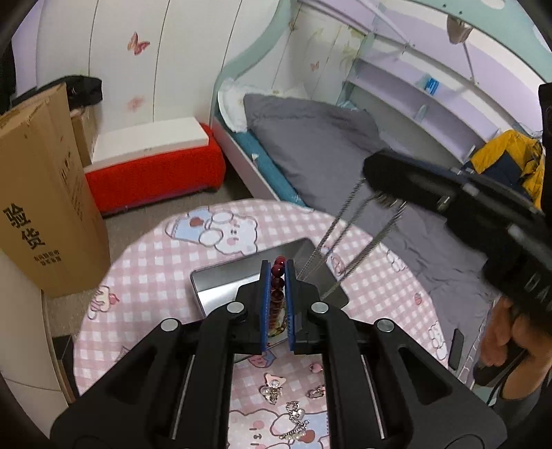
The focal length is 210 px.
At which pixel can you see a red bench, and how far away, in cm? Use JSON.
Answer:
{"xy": [152, 176], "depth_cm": 91.6}

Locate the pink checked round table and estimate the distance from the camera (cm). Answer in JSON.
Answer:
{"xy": [145, 276], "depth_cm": 21.8}

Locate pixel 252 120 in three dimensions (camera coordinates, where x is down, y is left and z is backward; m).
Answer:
(-0.476, 0.133, -1.033)

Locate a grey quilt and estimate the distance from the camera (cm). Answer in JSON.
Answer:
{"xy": [328, 149], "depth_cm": 100.9}

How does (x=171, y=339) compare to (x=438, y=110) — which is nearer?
(x=171, y=339)

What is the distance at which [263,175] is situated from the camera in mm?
908

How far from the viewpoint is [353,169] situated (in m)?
0.951

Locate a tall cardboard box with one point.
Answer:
(38, 193)

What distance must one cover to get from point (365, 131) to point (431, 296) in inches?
46.58

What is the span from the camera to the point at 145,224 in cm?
99.3

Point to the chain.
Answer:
(372, 245)

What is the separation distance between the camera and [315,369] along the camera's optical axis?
0.653ft

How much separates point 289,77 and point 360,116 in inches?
23.78

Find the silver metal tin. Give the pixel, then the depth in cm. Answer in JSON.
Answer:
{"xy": [221, 283], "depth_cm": 23.5}

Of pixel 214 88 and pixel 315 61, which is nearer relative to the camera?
pixel 214 88

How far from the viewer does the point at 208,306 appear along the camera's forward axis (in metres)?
0.220

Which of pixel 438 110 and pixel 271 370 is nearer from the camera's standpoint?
pixel 271 370

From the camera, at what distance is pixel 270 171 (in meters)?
0.902

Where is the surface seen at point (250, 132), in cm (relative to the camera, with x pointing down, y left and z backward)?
(-41.7, 14.3, -105.8)

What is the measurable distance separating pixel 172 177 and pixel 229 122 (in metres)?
0.421

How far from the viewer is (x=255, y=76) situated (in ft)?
3.837

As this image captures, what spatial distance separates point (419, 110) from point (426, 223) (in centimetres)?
83.1

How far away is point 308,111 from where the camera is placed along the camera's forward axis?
1.180 m
